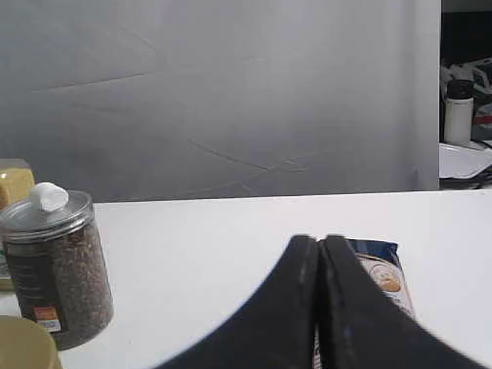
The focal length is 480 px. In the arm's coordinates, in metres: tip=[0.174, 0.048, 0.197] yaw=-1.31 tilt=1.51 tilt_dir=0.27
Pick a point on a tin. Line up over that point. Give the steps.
Tin: pixel (76, 282)
Going straight down, the gripper lands: below the image
Gap right in the image ≈ -0.209 m
Gap up in the image ≈ 0.246 m
Image right, in the arm's axes = (cos(yaw), sin(yaw)) = (cos(-1.31), sin(-1.31)) = (0.258, -0.966)
Image up, in the arm's axes = (-sin(yaw), cos(yaw)) = (0.966, 0.258)
Move = gap right * image right + gap up * image up = -0.209 * (0.258, -0.966) + 0.246 * (0.966, 0.258) = (0.184, 0.265) m
New position = tip + move = (0.174, 0.048) + (0.184, 0.265) = (0.358, 0.313) m
Length of the move = sqrt(0.184^2 + 0.265^2) = 0.323 m
Lined up already (within 0.02 m)? 0.323 >= 0.02, so no
